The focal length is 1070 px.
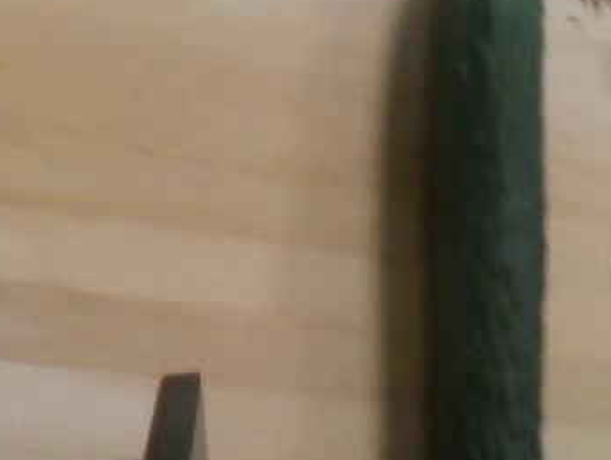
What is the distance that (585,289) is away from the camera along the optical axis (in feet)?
1.26

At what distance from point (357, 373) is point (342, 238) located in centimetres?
4.5

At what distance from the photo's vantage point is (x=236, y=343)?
337 millimetres

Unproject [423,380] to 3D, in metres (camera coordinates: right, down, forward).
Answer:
(0.038, 0.049, 0.355)

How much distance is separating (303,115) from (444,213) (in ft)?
0.19

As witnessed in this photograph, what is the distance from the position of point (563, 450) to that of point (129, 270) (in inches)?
6.14

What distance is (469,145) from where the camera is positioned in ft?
1.18

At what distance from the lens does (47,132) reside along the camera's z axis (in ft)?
1.10

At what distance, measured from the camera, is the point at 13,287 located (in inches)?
12.59

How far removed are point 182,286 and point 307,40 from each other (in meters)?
0.10

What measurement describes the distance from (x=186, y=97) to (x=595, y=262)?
15.5cm

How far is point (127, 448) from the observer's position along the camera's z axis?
0.32m

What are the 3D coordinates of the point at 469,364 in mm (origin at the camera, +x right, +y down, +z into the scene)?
(51, 42, 342)

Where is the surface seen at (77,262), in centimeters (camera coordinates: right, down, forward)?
(-7.0, 1.0, 32.7)

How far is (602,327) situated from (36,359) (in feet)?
0.64

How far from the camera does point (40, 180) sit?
1.084ft

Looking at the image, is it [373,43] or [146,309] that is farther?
[373,43]

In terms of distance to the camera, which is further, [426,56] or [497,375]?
[426,56]

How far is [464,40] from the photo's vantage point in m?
0.37

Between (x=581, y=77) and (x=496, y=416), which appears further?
(x=581, y=77)

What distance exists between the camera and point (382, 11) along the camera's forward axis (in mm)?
386
